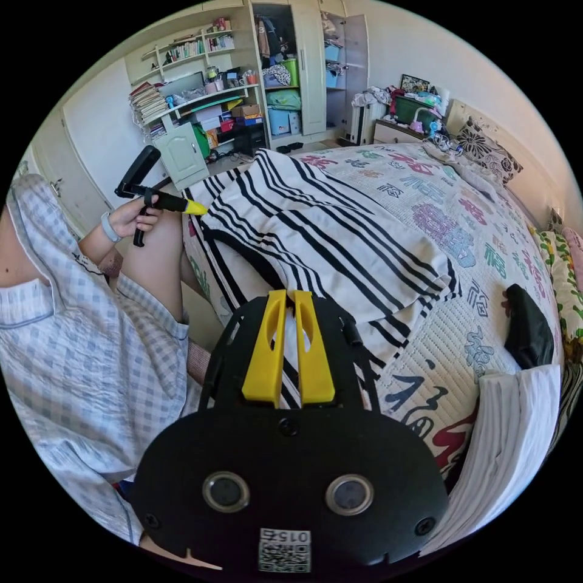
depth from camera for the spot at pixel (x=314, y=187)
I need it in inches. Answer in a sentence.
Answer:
Seen from the camera, the spot at pixel (x=314, y=187) lies at a depth of 13.6 inches.
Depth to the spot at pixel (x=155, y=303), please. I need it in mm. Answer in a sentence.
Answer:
In camera coordinates, the spot at pixel (x=155, y=303) has a depth of 321 millimeters.
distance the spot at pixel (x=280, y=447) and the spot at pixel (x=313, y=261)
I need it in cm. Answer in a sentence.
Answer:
Going straight from the spot at pixel (x=280, y=447) to the spot at pixel (x=313, y=261) covers 21.9 centimeters.
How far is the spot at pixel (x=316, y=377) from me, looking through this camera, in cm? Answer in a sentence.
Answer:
In this image, the depth of the spot at pixel (x=316, y=377) is roughly 6.4 centimeters.
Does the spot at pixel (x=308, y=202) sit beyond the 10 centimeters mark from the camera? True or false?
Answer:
True
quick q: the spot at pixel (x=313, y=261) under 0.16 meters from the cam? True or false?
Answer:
False
